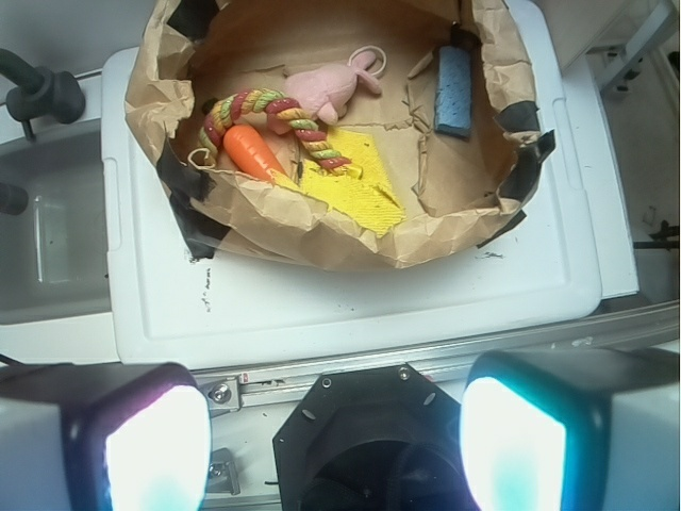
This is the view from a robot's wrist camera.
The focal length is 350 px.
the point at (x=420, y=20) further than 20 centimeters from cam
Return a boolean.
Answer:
true
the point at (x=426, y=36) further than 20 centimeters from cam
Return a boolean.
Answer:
true
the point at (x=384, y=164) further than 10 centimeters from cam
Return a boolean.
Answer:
true
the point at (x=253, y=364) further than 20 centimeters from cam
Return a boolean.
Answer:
true
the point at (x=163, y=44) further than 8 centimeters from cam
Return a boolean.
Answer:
true
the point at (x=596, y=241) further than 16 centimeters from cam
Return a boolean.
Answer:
true
